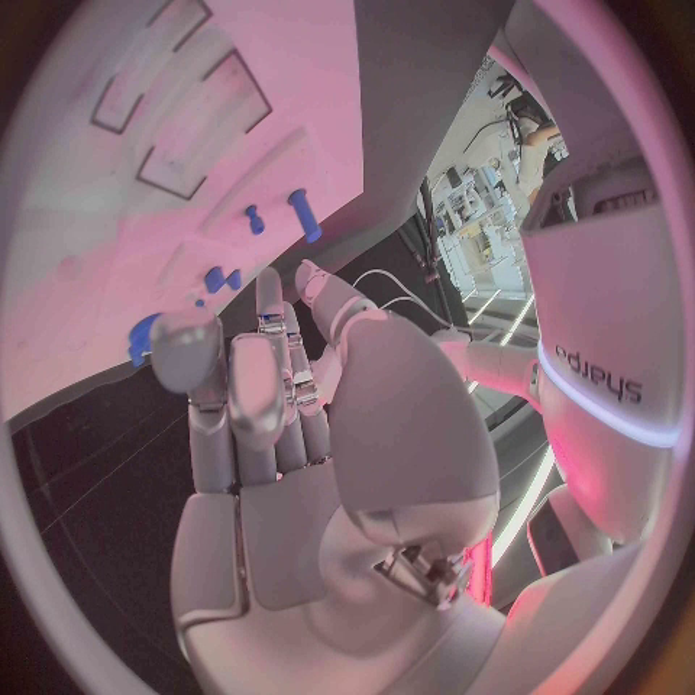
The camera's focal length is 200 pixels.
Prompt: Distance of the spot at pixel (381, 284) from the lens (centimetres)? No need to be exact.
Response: 70 centimetres

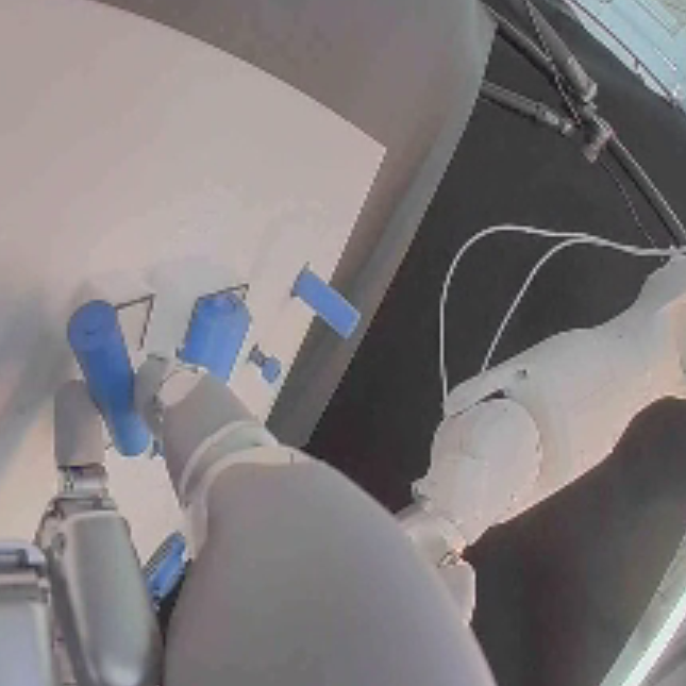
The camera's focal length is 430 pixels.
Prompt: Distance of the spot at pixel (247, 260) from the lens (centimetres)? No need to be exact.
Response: 21 centimetres

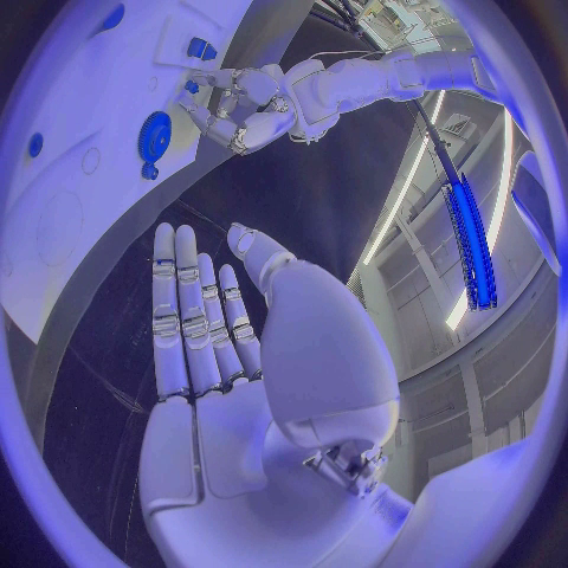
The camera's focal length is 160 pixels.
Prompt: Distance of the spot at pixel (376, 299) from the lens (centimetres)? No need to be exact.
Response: 193 centimetres

